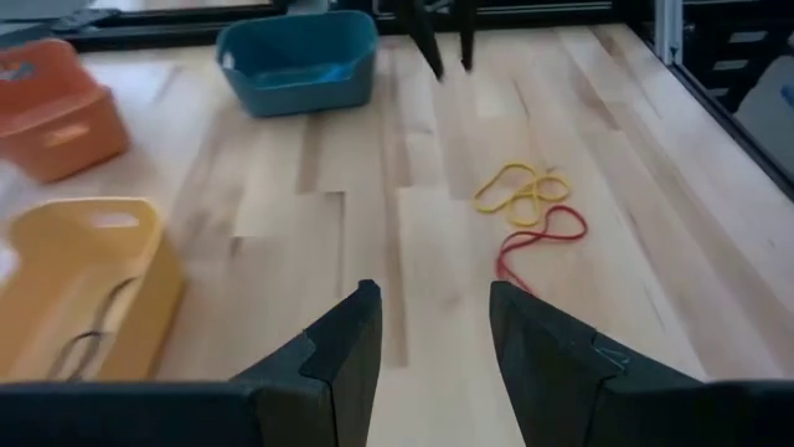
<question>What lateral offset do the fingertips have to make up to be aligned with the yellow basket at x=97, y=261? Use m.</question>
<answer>Left 0.232 metres</answer>
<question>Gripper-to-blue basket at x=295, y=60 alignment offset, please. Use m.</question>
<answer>Left 0.130 metres, up 0.079 metres</answer>
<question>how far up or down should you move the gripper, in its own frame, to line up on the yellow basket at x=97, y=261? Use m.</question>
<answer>Down 0.067 metres</answer>
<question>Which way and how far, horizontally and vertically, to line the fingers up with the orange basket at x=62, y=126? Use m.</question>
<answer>Left 0.291 metres, up 0.022 metres</answer>
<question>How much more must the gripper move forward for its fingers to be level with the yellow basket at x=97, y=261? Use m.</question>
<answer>Approximately 0.167 metres</answer>
